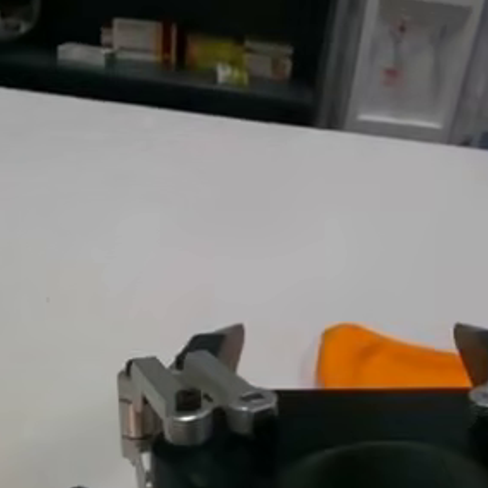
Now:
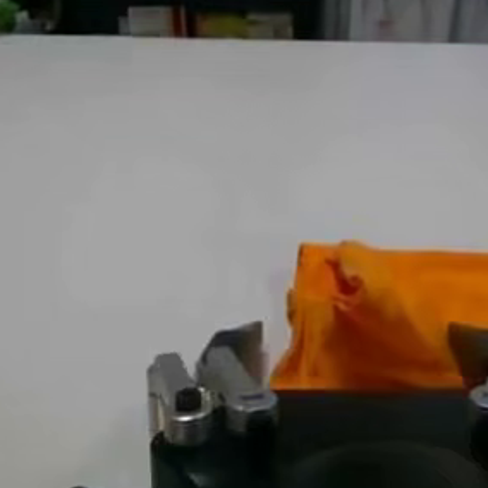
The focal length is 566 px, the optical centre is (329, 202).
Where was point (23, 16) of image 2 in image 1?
out of view
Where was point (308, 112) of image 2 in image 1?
[328, 278]
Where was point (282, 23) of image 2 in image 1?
[281, 54]
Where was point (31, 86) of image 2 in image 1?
out of view
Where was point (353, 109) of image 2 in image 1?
[393, 276]
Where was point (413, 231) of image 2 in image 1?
out of view
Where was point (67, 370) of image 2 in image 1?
out of view
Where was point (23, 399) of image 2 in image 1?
out of view
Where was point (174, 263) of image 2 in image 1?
out of view
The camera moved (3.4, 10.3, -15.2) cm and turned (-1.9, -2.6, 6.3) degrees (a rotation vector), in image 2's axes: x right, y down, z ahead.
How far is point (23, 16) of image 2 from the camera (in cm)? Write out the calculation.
Same point in image 1: out of view, so can't triangulate
Depth: about 160.2 cm
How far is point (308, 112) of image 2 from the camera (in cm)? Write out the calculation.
Same point in image 1: (328, 278)
Lens distortion: small
Without the rotation = (328, 278) rotated by (1.9, 2.6, -6.3) degrees = (361, 257)
Parallax in y = 257 - 112 = 145 px
Pixels from centre = 257 - 202 = 55 px
Depth = (focal length * move down - pixels from centre * move ahead) / parallax = (566 * 10.3 - 55 * (-15.2)) / 145 = (5829.8 - (-836)) / 145 = 6665.8 / 145 = 46.0 cm
